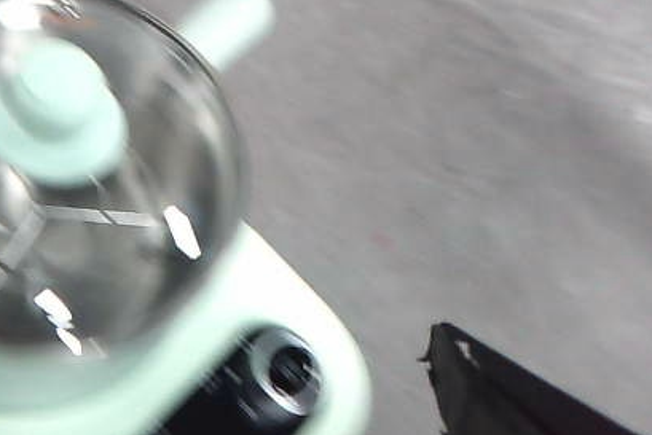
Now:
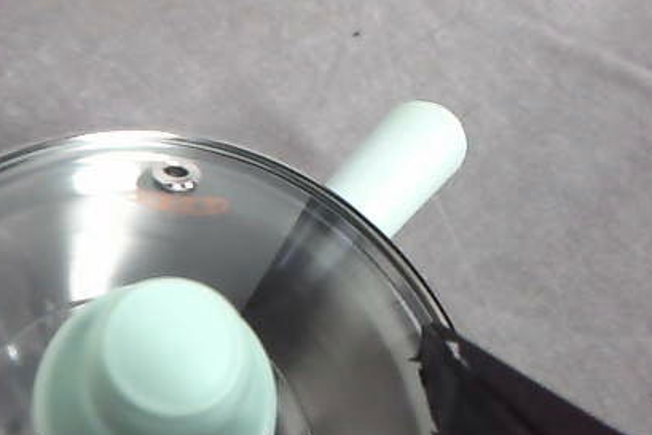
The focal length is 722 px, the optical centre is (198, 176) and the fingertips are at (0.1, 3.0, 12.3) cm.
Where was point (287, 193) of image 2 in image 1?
[139, 27]
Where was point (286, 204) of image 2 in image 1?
[138, 33]
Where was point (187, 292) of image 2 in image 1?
[71, 56]
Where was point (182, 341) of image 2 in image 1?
[66, 80]
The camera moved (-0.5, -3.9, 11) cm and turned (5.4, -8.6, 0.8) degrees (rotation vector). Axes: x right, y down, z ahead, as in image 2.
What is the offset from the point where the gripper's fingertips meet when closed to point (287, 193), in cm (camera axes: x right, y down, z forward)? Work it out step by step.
Same point in image 1: (139, 27)
Lens distortion: small
Corrected for the turn = (139, 27) rotated by (-5.4, 8.6, -0.8) degrees = (246, 97)
Parallax in y = 97 − 193 = -96 px
Pixels from centre = 97 − 176 = -79 px
Depth = (focal length × move down − pixels from centre × move ahead) / parallax = (722 × (-3.9) − (-79) × 11) / (-96) = (-2815.8 − (-869)) / (-96) = -1946.8 / (-96) = 20.3 cm
Right of the camera = (x − centre x) × depth / focal length = (287 − 198) × 20.3 / 722 = 2.5 cm
Down from the camera = (y − centre y) × depth / focal length = (193 − 176) × 20.3 / 722 = 0.5 cm
From the fingertips = (right, down, depth) − fingertips = (2.5, 0.5, 20.3) − (0.1, 3.0, 12.3) = (2.4, -2.5, 8.0) cm
If I closed now, would that point be between the fingertips? no
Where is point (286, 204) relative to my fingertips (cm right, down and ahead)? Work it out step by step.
Same point in image 1: (138, 33)
Lens distortion: small
Corrected for the turn = (138, 33) rotated by (-5.4, 8.6, -0.8) degrees = (245, 103)
Parallax in y = 103 − 204 = -101 px
Pixels from centre = 103 − 176 = -73 px
Depth = (focal length × move down − pixels from centre × move ahead) / parallax = (722 × (-3.9) − (-73) × 11) / (-101) = (-2815.8 − (-803)) / (-101) = -2012.8 / (-101) = 19.9 cm
Right of the camera = (x − centre x) × depth / focal length = (286 − 198) × 19.9 / 722 = 2.4 cm
Down from the camera = (y − centre y) × depth / focal length = (204 − 176) × 19.9 / 722 = 0.8 cm
From the fingertips = (right, down, depth) − fingertips = (2.4, 0.8, 19.9) − (0.1, 3.0, 12.3) = (2.3, -2.2, 7.6) cm
If I closed now, would that point be between the fingertips? no
